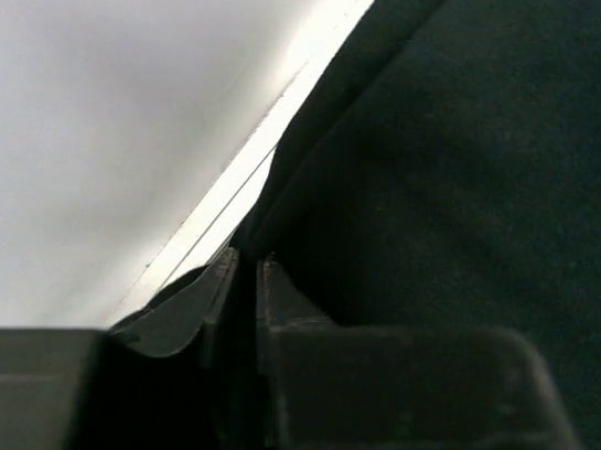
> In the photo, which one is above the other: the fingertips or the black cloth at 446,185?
the black cloth at 446,185
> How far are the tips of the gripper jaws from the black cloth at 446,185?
roughly 6.9 centimetres
